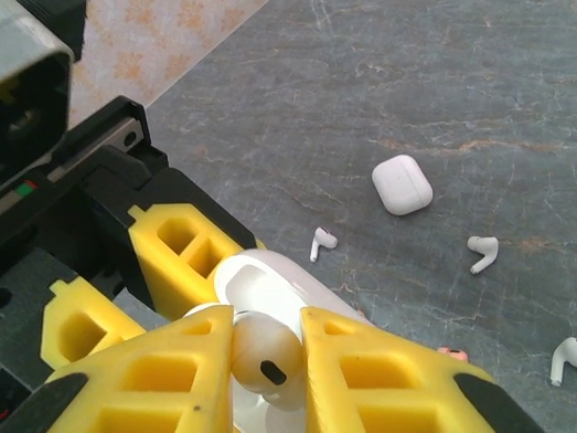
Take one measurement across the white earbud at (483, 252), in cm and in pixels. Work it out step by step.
Real size ≈ 2.4 cm
Edge pixels: (483, 238), (483, 268)
Size in pixels = 268 − 238 = 30 px
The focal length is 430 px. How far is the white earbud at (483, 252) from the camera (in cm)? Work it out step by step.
Depth = focal length × real size / size in pixels = 430 × 2.4 / 30 = 34.4 cm
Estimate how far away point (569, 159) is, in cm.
37.1
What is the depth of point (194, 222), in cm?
13.2
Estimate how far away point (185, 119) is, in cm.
62.2
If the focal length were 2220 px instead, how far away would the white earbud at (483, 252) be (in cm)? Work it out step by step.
Depth = focal length × real size / size in pixels = 2220 × 2.4 / 30 = 177.6 cm
